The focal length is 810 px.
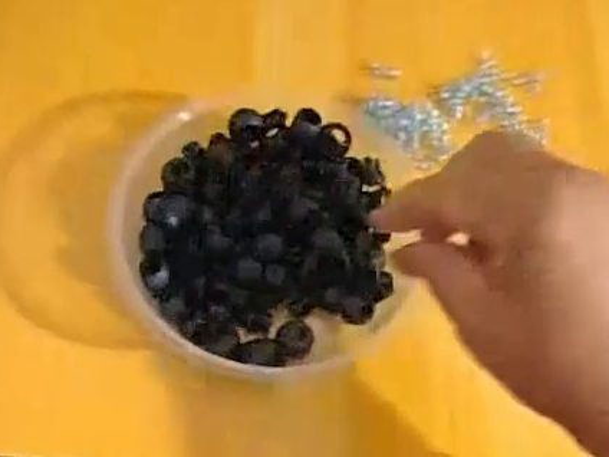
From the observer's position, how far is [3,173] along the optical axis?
16.42 inches

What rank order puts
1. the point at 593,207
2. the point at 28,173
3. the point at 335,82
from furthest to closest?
1. the point at 335,82
2. the point at 28,173
3. the point at 593,207

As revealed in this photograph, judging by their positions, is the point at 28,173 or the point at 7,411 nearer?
the point at 7,411

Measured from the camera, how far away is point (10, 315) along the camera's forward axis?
38.5cm

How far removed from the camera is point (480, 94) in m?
0.471

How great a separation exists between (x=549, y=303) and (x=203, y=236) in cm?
16.7

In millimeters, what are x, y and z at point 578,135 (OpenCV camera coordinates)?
(159, -54, 479)

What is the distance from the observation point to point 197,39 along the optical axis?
46.8cm

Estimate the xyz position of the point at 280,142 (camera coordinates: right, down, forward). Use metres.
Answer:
(-0.011, -0.041, 0.392)

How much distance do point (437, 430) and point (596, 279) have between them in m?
0.138

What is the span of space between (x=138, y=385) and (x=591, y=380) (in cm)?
21.1

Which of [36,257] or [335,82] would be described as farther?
[335,82]

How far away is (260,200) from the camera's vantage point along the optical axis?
0.387 metres

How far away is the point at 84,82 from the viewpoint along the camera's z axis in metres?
0.450

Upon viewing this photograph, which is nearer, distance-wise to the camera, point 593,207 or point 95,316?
point 593,207

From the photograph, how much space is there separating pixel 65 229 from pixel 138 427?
0.348 feet

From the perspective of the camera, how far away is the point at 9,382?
14.62 inches

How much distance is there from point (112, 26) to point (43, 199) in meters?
0.120

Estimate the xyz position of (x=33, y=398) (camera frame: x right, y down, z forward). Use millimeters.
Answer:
(-125, 78, 372)

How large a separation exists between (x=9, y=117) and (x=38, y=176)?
1.57 inches

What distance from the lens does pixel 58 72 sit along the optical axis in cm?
44.9

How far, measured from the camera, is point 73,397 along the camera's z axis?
0.377 m

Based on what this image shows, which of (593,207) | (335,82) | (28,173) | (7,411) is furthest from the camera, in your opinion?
(335,82)
